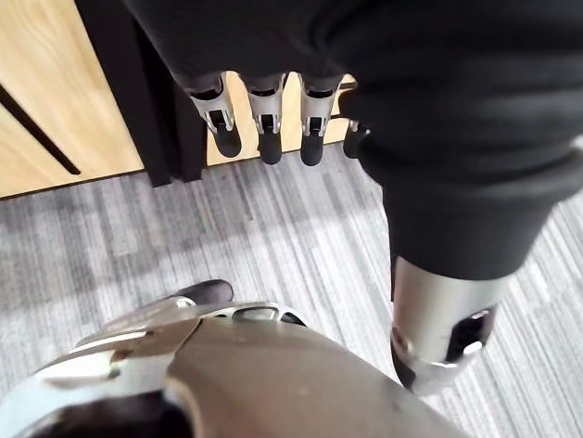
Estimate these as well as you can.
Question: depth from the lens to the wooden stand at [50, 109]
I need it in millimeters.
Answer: around 348 mm

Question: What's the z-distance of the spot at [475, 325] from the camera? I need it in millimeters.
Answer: around 78 mm

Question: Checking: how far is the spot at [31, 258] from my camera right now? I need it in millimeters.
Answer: around 531 mm

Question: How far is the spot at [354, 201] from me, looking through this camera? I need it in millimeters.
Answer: around 733 mm

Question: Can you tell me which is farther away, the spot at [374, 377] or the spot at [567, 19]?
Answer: the spot at [374, 377]

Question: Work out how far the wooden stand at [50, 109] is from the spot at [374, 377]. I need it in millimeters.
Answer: around 447 mm

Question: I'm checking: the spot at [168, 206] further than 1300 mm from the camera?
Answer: no

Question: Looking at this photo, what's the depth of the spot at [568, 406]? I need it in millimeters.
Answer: around 697 mm

